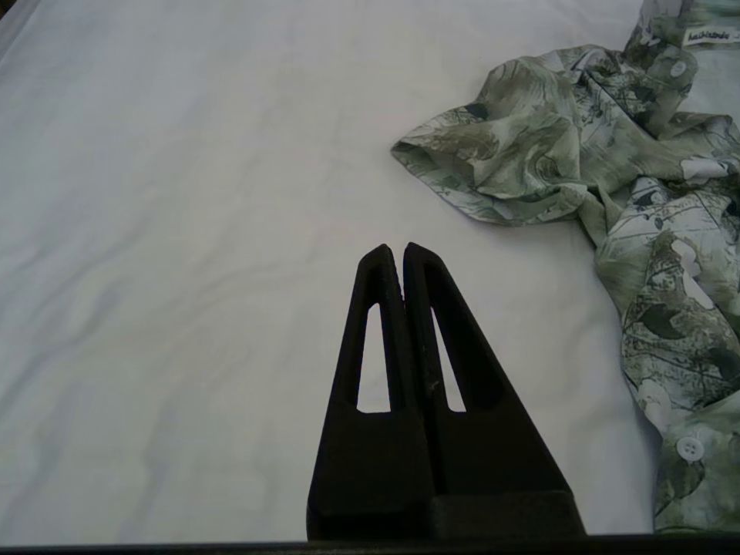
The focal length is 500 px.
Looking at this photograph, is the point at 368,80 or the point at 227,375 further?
the point at 368,80

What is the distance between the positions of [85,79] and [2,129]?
8.2 centimetres

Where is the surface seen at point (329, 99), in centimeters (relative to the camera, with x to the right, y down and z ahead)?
(-3.8, -16.5, 46.4)

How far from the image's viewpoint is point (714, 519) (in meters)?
0.285

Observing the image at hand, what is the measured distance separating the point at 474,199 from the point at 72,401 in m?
0.324

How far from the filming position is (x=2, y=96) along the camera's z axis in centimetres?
41.3

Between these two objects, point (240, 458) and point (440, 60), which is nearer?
point (240, 458)

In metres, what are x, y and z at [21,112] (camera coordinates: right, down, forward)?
(-0.292, -0.139, 0.407)

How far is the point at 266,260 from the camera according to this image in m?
0.370

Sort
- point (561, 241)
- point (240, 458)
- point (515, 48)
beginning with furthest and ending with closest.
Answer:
point (515, 48) > point (561, 241) > point (240, 458)

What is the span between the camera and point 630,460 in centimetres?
32.0

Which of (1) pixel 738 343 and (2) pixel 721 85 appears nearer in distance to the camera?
(1) pixel 738 343

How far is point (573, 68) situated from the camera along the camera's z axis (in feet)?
1.610

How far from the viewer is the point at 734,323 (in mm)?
347

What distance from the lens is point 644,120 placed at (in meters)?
0.450

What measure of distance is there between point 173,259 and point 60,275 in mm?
76

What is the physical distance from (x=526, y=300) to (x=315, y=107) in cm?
25.3

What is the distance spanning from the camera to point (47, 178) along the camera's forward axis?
379 mm

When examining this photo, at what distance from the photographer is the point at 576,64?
0.495 metres

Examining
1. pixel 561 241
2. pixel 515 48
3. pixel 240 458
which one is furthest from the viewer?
pixel 515 48

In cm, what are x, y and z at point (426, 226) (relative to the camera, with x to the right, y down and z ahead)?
(4.4, -4.1, 40.2)

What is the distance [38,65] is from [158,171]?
0.168 m

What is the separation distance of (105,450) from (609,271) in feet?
1.177
